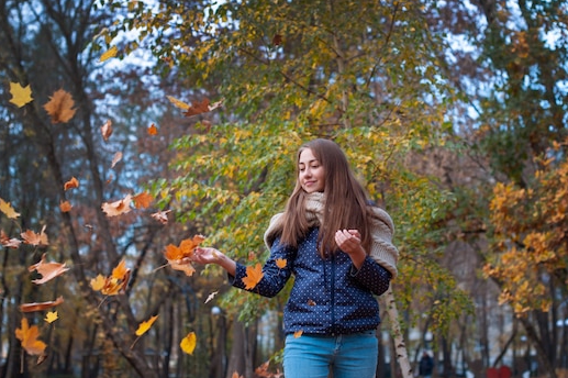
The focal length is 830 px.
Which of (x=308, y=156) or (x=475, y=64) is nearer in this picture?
(x=308, y=156)

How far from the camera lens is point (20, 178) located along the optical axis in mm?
23161

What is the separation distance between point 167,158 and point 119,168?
3.97 meters

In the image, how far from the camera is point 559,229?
10.7 metres

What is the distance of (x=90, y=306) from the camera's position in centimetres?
1874

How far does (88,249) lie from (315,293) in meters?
26.8

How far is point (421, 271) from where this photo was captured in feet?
28.8

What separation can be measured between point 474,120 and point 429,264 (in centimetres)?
734

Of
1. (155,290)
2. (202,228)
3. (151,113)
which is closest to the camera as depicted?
(202,228)

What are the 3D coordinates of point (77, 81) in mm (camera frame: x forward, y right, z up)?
(16526, -4124, 2140)

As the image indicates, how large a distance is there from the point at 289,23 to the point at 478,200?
5274 mm

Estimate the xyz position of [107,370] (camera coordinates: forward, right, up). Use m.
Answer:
(22.91, -4.88, -5.02)

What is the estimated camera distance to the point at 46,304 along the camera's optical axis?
10.8 ft

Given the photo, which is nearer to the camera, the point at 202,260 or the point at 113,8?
the point at 202,260

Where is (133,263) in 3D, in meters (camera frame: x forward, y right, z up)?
(30.97, -5.62, -2.77)

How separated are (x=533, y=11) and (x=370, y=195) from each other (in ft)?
17.2

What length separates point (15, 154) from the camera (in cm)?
2278

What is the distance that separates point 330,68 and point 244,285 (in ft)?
21.5

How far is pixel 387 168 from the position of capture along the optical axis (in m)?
8.22

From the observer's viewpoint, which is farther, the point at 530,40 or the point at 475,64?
the point at 475,64

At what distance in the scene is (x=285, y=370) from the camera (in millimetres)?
3231

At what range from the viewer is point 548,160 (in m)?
10.9

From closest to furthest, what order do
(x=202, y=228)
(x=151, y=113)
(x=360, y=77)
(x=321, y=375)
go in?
(x=321, y=375)
(x=360, y=77)
(x=202, y=228)
(x=151, y=113)
